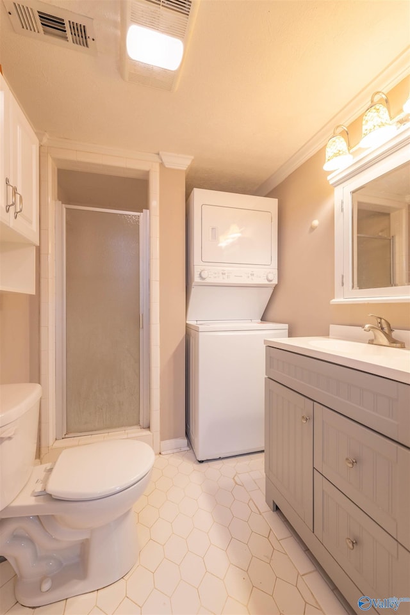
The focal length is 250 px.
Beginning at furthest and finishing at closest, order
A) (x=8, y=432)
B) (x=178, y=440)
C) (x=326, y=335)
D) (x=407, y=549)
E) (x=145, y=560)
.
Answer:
(x=178, y=440) > (x=326, y=335) > (x=145, y=560) > (x=8, y=432) > (x=407, y=549)

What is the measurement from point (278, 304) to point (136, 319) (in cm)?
123

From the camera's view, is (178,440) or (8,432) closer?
(8,432)

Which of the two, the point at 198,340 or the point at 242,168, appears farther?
the point at 242,168

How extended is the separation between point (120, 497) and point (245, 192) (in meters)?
2.55

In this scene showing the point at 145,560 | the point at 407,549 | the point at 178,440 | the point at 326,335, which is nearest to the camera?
the point at 407,549

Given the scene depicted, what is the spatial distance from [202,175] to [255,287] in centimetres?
110

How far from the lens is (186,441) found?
6.50 feet

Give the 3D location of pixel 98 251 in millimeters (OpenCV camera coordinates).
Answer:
(-873, -456, 2018)

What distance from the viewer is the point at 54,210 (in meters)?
1.80

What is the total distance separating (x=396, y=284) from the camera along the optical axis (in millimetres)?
1213

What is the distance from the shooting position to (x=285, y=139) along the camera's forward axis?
168 cm

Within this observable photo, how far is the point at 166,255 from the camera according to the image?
1.94m

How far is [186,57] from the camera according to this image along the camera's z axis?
112 centimetres

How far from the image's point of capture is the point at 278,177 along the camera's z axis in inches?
83.4

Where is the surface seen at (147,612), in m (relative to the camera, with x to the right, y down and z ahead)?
(-0.21, 1.11, 0.90)

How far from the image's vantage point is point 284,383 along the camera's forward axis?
1210 mm

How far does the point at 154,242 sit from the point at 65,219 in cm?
72

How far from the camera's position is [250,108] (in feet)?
4.64

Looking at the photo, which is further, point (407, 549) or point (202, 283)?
point (202, 283)

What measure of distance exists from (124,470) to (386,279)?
60.4 inches

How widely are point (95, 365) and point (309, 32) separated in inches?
90.7

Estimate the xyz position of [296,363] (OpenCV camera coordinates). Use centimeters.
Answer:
(42, 25, 111)
